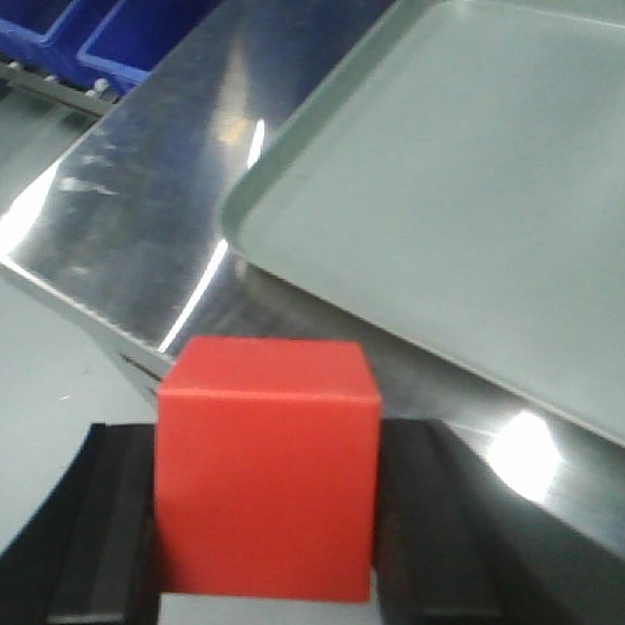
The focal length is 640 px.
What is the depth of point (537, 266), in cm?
29.8
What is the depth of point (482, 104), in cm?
36.4
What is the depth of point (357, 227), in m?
0.332
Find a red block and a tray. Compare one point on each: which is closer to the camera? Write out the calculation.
Red block: pixel (268, 429), depth: about 9.2 cm
Tray: pixel (470, 189), depth: about 33.1 cm
Compare the depths: 9.2 < 33.1
Answer: red block
